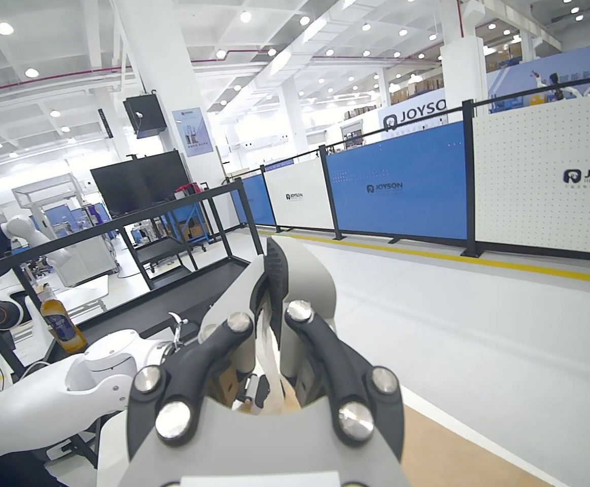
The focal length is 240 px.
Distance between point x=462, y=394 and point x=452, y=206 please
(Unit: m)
roughly 1.59 m
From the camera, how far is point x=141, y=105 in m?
roughly 2.99 m
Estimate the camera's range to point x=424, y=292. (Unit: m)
roughly 1.84 m
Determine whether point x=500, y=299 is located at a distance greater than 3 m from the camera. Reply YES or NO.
NO
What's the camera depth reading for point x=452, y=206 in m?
roughly 2.17 m
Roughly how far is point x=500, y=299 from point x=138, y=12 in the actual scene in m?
roughly 4.82 m
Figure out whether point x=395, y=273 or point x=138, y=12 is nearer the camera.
point x=395, y=273
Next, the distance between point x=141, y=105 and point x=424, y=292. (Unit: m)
roughly 3.83 m
